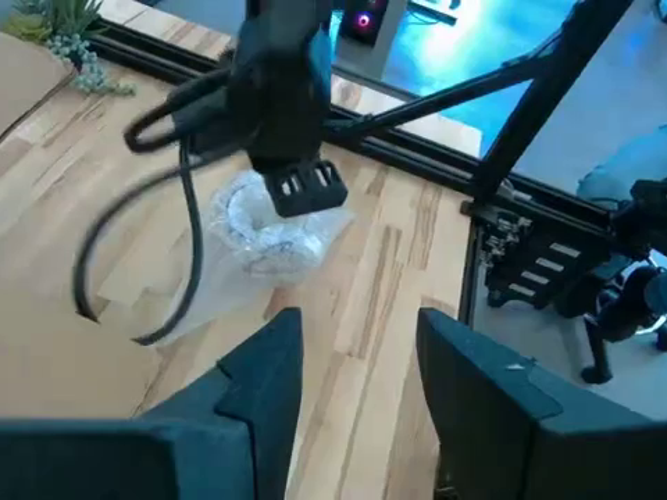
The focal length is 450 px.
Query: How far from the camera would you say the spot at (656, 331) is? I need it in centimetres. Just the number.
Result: 167.7
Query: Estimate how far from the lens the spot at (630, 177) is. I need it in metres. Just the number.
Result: 1.137
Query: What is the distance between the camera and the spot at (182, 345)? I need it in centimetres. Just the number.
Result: 47.4
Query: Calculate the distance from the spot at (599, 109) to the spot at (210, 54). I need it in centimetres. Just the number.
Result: 269.5
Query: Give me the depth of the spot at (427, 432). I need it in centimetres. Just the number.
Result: 48.0
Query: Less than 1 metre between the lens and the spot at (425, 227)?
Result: Yes.
